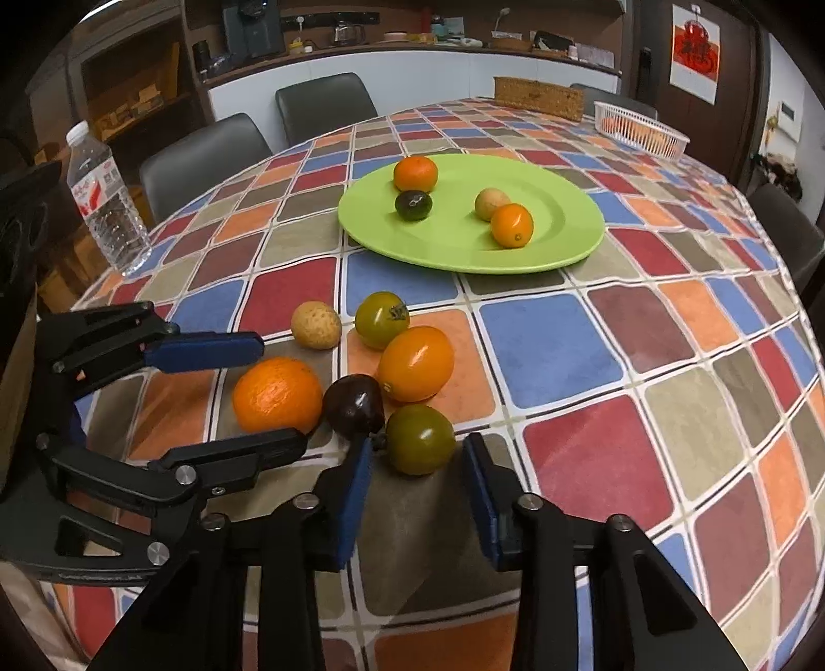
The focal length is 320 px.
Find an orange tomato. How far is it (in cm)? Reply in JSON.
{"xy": [416, 362], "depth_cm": 12.8}
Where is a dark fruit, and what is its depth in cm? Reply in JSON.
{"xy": [353, 404], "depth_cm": 12.4}
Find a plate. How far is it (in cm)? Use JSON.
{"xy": [451, 241], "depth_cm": 21.6}
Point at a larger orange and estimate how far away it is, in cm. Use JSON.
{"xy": [279, 392], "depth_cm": 11.5}
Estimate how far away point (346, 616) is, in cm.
8.9
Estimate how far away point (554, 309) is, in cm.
17.7
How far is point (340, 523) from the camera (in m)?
0.072
